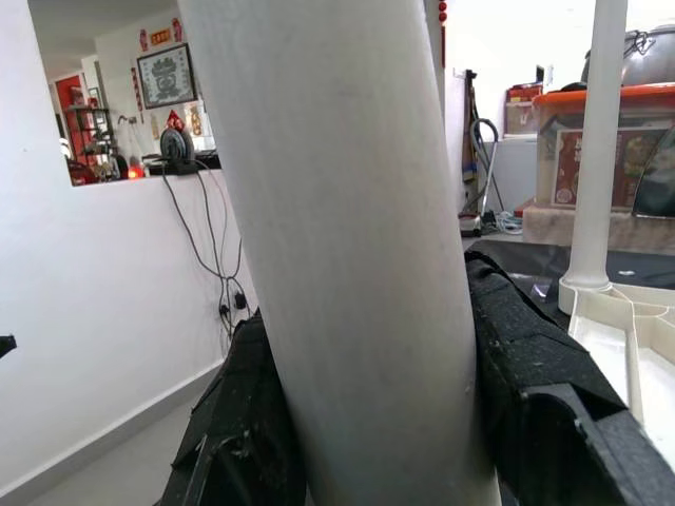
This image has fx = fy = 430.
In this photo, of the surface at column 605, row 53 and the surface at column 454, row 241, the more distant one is the surface at column 605, row 53.
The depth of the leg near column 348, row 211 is 55 millimeters.
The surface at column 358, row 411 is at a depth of 61 millimeters.
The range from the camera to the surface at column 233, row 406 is 61 millimeters.
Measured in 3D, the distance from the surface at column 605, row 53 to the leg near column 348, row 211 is 509 millimeters.
